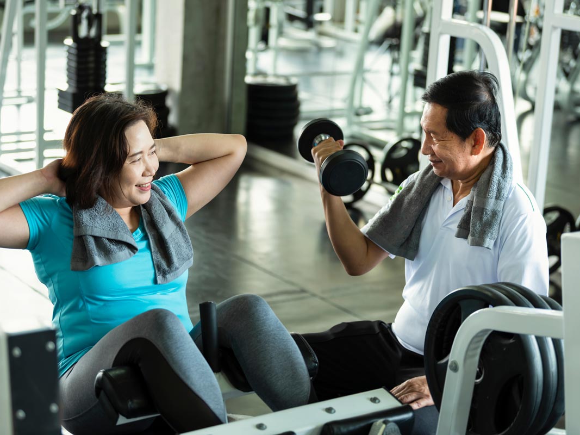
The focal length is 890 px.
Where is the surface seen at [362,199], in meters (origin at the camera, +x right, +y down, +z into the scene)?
(0.38, -0.10, 4.70)

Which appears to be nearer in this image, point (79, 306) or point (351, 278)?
point (79, 306)

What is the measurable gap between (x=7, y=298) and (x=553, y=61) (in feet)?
6.56

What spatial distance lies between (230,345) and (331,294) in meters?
1.69

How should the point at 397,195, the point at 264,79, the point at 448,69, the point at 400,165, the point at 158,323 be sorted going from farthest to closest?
1. the point at 264,79
2. the point at 400,165
3. the point at 448,69
4. the point at 397,195
5. the point at 158,323

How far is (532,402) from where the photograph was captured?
151cm

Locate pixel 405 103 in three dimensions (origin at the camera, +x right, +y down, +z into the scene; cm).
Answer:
(71, -70, 550)

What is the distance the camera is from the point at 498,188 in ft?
6.25

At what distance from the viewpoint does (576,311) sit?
1.39 metres

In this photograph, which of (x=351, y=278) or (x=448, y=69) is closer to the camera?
(x=448, y=69)

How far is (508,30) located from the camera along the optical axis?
2831 mm

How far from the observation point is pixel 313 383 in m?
2.11

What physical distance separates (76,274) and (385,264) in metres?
2.23

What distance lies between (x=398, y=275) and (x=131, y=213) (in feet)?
6.51

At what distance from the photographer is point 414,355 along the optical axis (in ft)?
6.70

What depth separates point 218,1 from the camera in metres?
5.49

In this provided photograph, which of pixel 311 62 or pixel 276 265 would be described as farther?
pixel 311 62

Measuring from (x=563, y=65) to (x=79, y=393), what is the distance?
20.8 feet

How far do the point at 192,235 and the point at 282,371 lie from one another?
2.39 meters

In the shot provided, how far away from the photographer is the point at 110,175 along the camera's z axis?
1.83 metres

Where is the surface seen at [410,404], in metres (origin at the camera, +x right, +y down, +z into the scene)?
(0.25, 0.39, 1.85)

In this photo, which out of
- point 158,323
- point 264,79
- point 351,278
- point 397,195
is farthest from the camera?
point 264,79

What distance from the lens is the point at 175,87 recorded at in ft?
18.1
